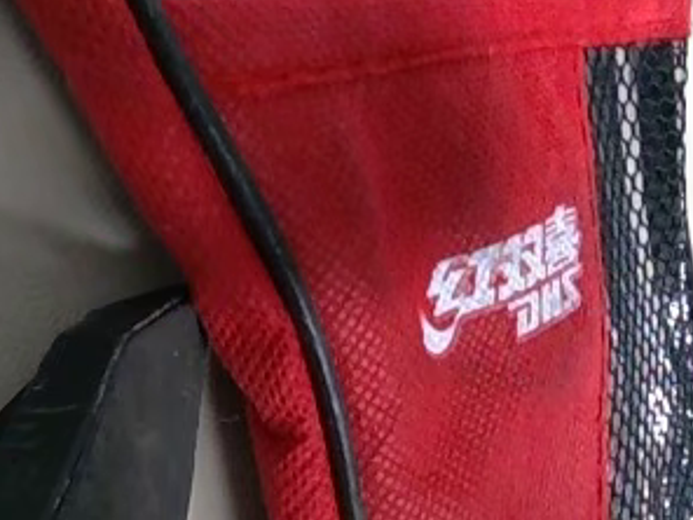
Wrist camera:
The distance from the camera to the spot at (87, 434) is 2.8 inches.
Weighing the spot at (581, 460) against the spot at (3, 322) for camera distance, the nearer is the spot at (3, 322).
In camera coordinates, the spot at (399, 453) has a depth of 4.4 inches.
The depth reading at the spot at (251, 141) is 3.7 inches.
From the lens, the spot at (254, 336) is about 3.8 inches away.
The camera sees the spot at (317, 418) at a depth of 4.0 inches.
